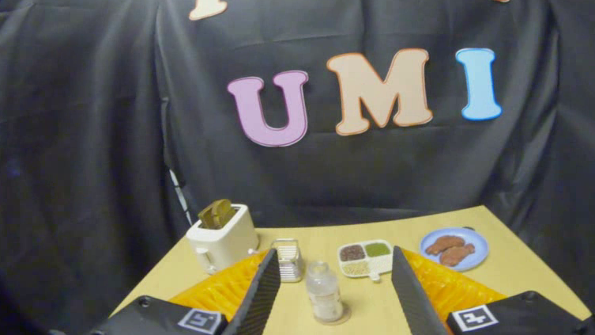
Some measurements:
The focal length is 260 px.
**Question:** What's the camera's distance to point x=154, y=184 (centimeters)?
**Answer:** Approximately 98.7 cm.

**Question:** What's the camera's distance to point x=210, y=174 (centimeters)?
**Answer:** It's roughly 108.2 cm from the lens.

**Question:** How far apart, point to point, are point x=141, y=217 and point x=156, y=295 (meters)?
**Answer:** About 0.428 m.

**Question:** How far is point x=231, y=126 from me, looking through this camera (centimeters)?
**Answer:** Depth: 98.4 cm.

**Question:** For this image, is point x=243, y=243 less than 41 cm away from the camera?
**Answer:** no

